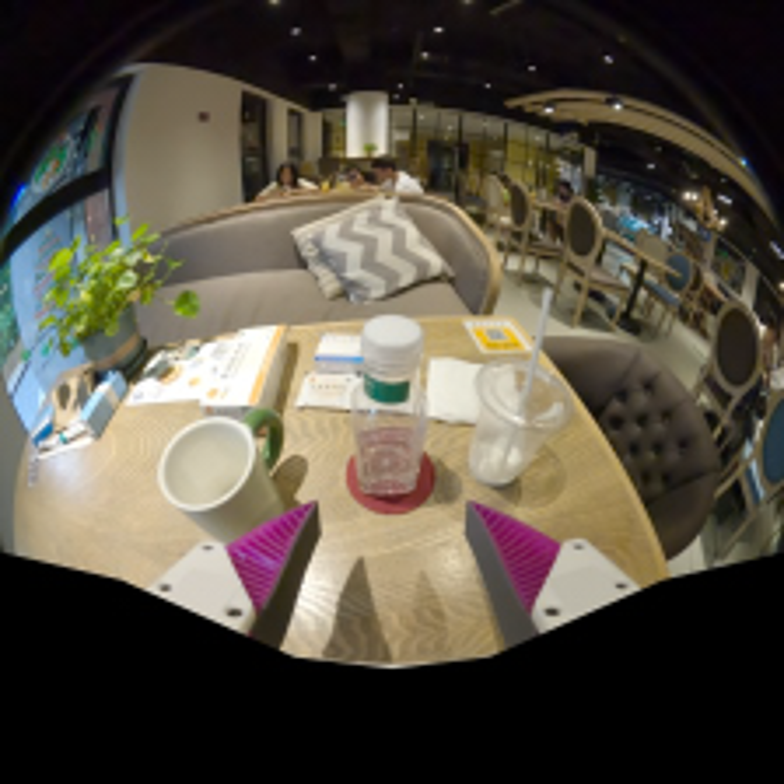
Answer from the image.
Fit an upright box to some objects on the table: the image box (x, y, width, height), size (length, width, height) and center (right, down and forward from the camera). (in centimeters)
clear plastic cup: [469, 360, 105, 126]; [8.1, 6.8, 10.9]; [10.8, 3.9, 27.0] cm

